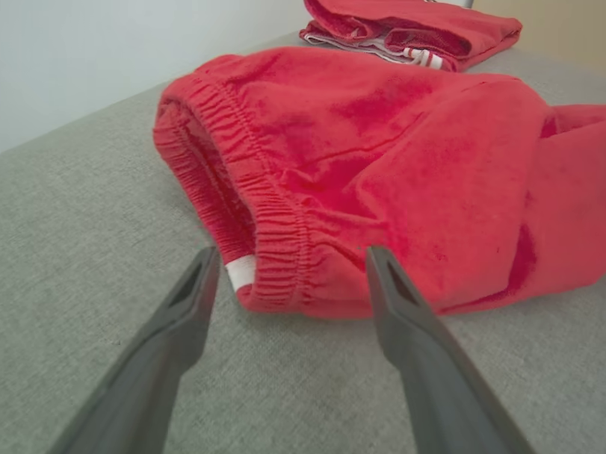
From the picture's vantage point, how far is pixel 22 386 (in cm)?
12.6

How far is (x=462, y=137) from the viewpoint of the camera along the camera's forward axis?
0.17m

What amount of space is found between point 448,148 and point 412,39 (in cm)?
23.5

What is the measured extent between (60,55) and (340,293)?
1.511 ft

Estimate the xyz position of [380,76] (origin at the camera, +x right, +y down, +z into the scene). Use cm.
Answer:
(4.0, -7.8, 19.4)

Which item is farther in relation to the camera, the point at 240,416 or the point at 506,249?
the point at 506,249

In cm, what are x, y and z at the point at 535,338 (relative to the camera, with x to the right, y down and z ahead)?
(10.8, 5.2, 16.9)

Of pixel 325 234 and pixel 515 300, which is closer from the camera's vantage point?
pixel 325 234

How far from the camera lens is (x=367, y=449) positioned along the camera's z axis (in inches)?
4.98

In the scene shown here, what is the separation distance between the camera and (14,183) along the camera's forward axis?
0.22m

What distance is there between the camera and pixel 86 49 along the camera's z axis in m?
0.43

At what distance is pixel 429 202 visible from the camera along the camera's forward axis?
158 mm

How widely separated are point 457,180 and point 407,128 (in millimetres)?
36

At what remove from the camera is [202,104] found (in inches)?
6.57

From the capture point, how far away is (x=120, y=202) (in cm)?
20.5

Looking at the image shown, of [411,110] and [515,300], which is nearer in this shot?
[515,300]

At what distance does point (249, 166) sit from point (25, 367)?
0.396ft

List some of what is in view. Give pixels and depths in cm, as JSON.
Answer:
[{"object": "elastic waistband", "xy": [265, 208], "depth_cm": 14.6}, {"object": "small white tag", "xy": [241, 270], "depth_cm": 16.4}]
